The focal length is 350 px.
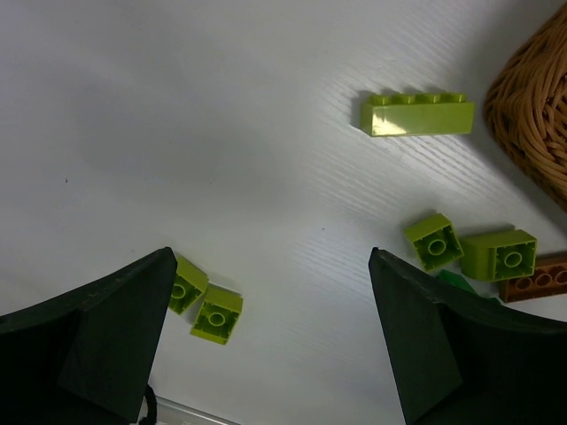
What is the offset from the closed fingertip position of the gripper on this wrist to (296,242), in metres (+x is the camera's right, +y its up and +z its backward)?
(0.014, -0.005, -0.124)

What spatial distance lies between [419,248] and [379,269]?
138mm

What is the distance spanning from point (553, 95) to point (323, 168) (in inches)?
5.39

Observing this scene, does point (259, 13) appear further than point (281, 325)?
No

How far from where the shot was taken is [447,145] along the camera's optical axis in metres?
0.247

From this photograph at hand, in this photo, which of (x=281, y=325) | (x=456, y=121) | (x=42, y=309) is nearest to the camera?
(x=42, y=309)

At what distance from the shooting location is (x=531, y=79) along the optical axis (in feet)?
0.661

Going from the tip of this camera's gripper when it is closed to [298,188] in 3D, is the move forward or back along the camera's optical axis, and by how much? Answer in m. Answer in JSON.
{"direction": "forward", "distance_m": 0.108}

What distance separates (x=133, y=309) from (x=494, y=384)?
9.8 cm

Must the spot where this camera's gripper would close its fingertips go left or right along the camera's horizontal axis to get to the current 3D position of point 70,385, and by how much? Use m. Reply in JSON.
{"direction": "left", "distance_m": 0.042}

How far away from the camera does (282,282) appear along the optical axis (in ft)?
0.941

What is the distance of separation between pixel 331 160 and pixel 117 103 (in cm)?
15.2

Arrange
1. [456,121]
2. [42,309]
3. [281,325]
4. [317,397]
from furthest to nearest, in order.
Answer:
[317,397]
[281,325]
[456,121]
[42,309]

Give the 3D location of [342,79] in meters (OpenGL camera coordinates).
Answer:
(0.037, 0.089, -0.230)

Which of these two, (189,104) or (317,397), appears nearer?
(189,104)

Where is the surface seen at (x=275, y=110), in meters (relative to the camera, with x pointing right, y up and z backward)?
(-0.007, 0.070, -0.236)

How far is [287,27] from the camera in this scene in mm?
218

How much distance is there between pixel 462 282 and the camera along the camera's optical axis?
0.279 meters

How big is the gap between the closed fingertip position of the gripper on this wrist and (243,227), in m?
0.122

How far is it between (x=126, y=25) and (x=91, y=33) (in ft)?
0.075

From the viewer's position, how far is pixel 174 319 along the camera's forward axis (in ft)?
0.979

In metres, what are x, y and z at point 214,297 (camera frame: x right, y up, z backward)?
(-0.057, -0.066, -0.274)

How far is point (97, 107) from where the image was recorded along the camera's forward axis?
0.233 m

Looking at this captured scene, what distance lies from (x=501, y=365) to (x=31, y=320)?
9.5 centimetres

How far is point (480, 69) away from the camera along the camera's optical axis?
22.9 cm

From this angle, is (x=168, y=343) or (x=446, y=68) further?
(x=168, y=343)

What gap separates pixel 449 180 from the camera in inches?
10.13
